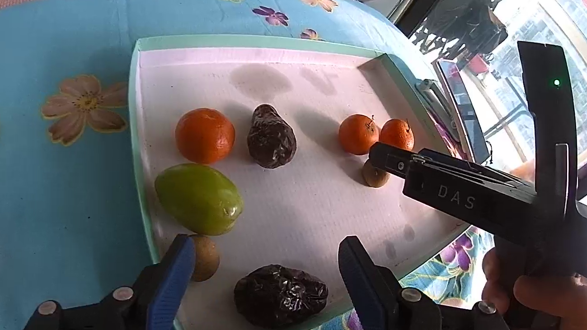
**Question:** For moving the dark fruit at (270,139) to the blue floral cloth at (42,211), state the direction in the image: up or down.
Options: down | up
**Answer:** down

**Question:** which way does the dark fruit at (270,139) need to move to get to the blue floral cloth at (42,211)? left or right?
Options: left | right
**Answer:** left

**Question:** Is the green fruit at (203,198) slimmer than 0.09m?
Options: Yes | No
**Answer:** Yes

